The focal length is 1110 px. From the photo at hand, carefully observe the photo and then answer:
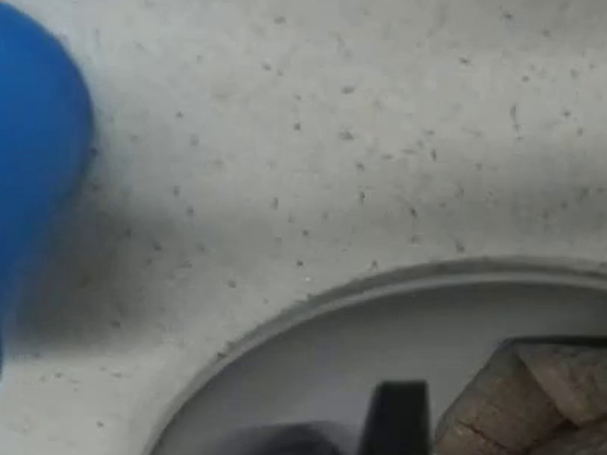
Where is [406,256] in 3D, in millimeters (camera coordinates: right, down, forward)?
(30, 8, 318)

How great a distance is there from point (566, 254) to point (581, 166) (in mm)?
29

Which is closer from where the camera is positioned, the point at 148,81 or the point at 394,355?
the point at 148,81

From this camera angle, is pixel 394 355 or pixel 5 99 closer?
pixel 5 99

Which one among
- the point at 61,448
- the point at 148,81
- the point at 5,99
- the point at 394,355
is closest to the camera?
the point at 5,99

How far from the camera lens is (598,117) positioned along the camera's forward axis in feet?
0.92

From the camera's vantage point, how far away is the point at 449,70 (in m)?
0.28

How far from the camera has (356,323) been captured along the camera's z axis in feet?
1.07

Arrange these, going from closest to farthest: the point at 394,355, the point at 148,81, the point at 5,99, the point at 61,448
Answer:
the point at 5,99, the point at 148,81, the point at 394,355, the point at 61,448

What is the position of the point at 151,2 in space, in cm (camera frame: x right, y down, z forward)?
(-3.6, -5.5, 28.9)

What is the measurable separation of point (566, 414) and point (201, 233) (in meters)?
0.12

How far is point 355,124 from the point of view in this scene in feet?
0.97

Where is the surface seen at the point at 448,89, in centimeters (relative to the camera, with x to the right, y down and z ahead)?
(3.7, -3.6, 28.6)

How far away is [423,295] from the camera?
317mm

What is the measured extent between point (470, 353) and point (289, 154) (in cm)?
8.1

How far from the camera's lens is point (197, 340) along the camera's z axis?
349 millimetres

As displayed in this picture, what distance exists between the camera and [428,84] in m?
0.29

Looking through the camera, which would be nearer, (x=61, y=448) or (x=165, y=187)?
(x=165, y=187)

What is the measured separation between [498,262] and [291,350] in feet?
0.22

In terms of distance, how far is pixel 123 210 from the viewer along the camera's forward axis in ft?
1.07

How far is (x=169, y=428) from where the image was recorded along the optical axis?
1.159 ft

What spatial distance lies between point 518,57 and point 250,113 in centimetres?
7.2

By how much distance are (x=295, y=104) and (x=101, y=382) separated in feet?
0.41
